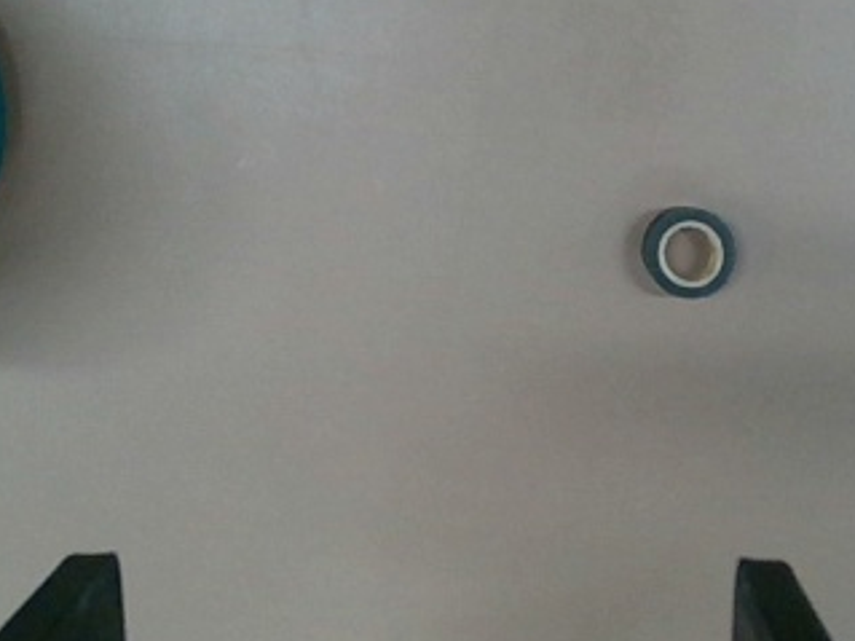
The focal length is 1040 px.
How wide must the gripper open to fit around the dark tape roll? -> about 0.056 metres
